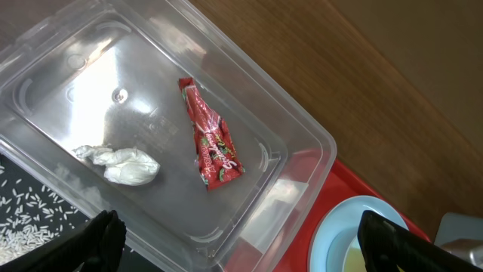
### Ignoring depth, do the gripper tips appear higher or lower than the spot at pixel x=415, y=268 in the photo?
higher

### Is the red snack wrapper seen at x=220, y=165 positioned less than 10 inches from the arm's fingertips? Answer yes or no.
yes

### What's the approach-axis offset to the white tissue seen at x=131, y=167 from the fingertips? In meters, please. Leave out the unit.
0.136

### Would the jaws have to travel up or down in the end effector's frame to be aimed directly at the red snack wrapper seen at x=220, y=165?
down

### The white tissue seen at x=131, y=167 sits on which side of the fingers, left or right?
left

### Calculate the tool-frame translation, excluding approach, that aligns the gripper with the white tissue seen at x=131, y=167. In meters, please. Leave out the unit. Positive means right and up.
(-0.111, -0.064)

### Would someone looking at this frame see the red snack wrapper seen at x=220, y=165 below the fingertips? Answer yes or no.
no

